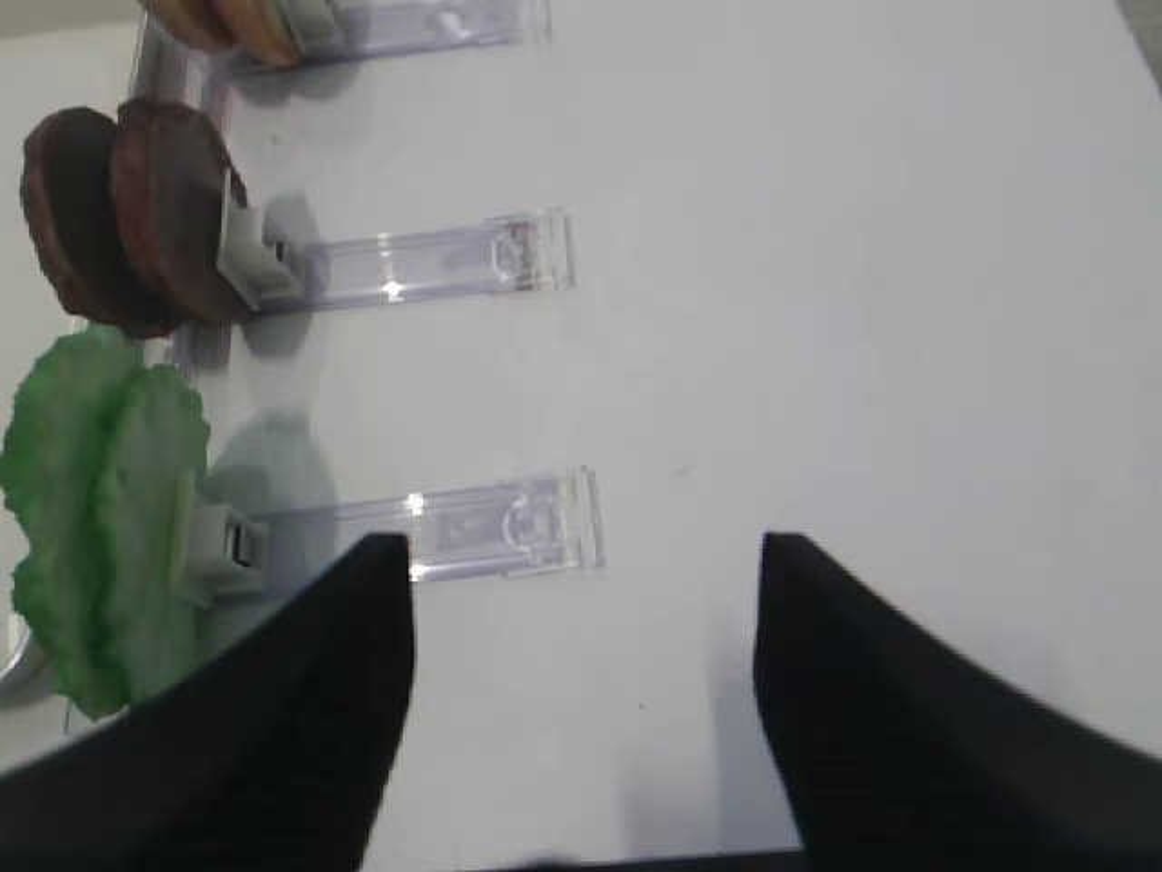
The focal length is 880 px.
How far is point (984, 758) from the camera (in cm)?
6.7
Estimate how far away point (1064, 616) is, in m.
0.31
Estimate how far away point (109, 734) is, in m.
0.07
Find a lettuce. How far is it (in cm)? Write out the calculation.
Position in the image: (100, 507)
Edge pixels: (57, 683), (76, 335)
Span in pixels = sqrt((76 - 57)^2 + (683 - 335)^2) = 349 px
Physical span ≈ 9.7 cm
Depth = focal length * physical span / span in pixels = 880 * 9.7 / 349 = 24.5 cm
